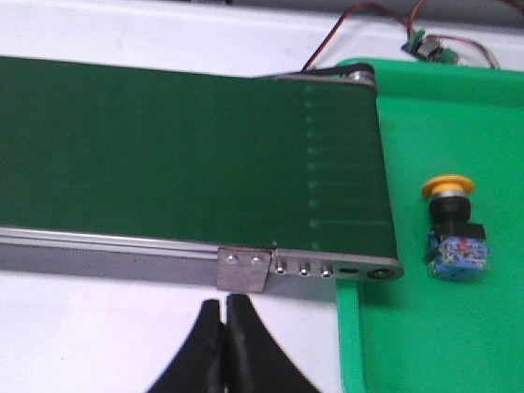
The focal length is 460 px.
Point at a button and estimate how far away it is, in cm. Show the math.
Position in the image: (454, 228)
Endpoints: (453, 175), (458, 280)
Apparent size = √((458 - 453)² + (280 - 175)²) = 105 px
Real size ≈ 7.4 cm
Distance from the camera = focal length × real size / apparent size = 460 × 7.4 / 105 = 32.4 cm
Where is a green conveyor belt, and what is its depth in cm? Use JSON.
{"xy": [151, 152], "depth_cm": 30.3}
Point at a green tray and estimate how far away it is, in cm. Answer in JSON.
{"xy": [450, 368], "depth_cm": 30.5}
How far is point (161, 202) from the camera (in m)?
0.287
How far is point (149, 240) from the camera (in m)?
0.278
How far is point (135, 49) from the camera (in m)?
0.428
